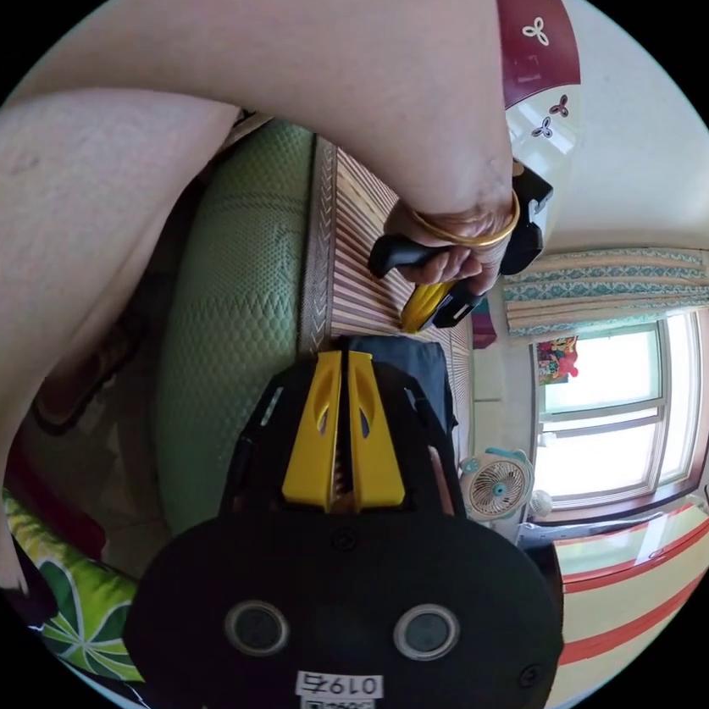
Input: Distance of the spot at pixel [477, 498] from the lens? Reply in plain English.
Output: The spot at pixel [477, 498] sits about 1.24 meters away.
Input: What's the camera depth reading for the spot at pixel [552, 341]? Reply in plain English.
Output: 2.32 meters, roughly.
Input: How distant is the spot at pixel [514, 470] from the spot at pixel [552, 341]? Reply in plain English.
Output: Approximately 2.01 meters.
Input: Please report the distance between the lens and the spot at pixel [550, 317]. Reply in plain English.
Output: 2.15 meters or so.
